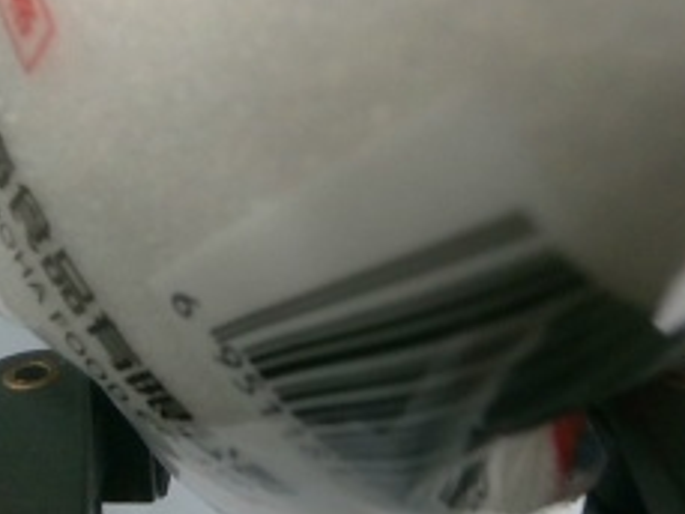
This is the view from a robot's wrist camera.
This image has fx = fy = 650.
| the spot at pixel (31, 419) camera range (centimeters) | 6.4 |
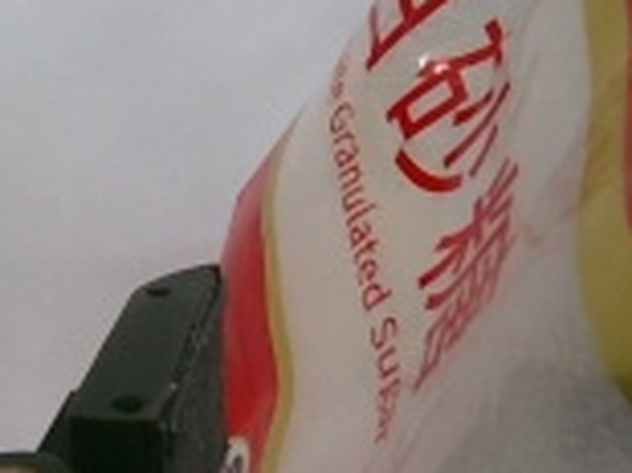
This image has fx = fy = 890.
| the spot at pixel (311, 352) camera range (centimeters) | 12.7 |
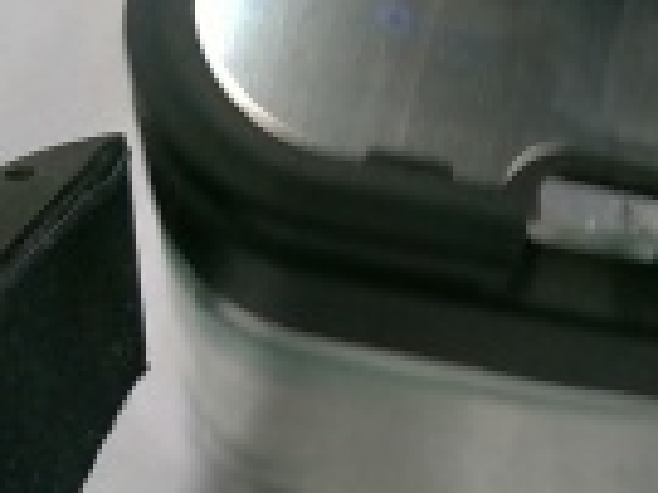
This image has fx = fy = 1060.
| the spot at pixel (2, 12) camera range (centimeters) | 18.0 |
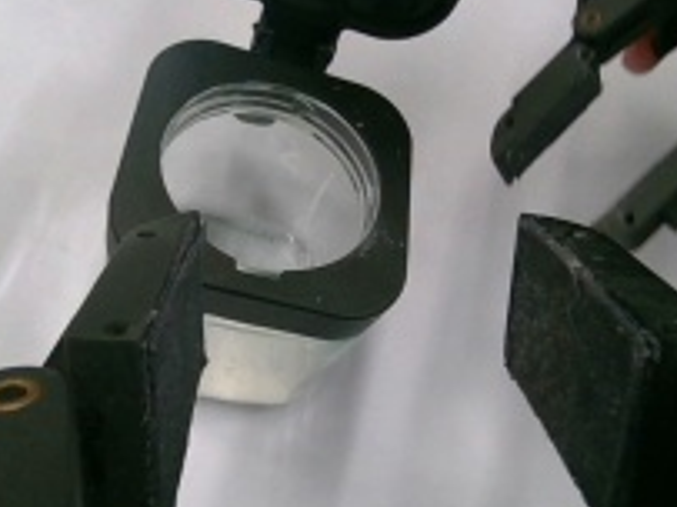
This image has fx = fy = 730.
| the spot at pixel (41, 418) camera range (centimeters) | 6.5 |
